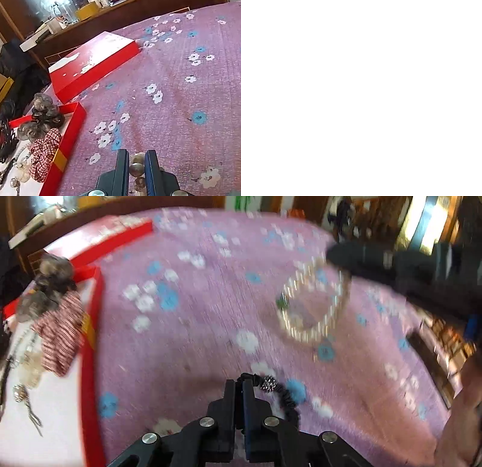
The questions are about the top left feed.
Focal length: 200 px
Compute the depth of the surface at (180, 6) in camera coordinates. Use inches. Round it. 27 inches
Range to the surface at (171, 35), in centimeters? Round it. 49 centimeters
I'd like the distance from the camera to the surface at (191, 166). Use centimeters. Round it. 21 centimeters
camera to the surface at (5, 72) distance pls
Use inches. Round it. 53 inches
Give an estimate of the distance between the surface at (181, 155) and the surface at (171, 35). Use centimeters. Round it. 36 centimeters
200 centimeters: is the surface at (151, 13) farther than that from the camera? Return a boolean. false
